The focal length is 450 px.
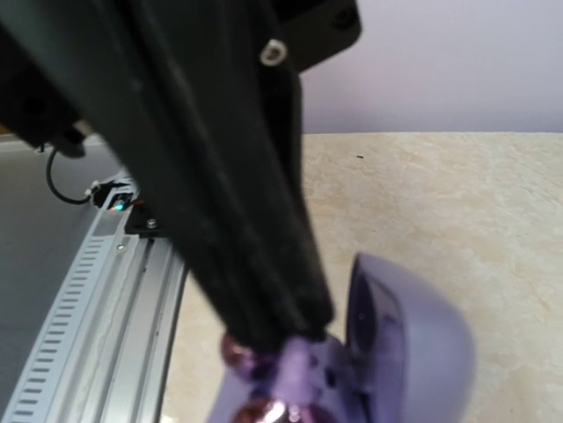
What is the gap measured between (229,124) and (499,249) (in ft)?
1.617

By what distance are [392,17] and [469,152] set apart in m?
0.250

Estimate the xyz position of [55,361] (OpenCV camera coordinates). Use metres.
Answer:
(-0.196, 0.133, 0.363)

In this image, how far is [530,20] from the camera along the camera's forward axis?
67.8cm

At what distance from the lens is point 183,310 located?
419 millimetres

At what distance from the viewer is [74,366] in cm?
36.0

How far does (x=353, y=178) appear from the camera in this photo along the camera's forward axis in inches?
24.21

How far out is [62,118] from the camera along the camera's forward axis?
11.5cm

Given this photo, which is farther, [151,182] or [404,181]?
[404,181]

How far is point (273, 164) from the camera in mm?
63

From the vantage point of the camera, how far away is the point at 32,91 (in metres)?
0.102

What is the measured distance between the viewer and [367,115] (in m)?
0.778

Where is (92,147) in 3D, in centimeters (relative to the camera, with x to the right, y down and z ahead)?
(-31.4, -10.9, 72.8)

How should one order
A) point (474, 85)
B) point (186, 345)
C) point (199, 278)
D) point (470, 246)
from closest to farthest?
point (199, 278)
point (186, 345)
point (470, 246)
point (474, 85)

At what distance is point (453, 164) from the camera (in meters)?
0.644

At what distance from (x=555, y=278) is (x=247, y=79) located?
486 mm

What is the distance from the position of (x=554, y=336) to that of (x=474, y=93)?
514 mm

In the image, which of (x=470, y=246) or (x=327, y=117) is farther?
(x=327, y=117)

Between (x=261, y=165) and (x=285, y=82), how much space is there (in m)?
0.051

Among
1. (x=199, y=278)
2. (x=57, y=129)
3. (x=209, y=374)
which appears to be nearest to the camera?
(x=199, y=278)

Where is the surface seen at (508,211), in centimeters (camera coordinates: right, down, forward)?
(29.6, 0.0, 53.7)

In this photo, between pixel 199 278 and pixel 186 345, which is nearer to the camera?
pixel 199 278

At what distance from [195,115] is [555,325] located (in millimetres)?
439
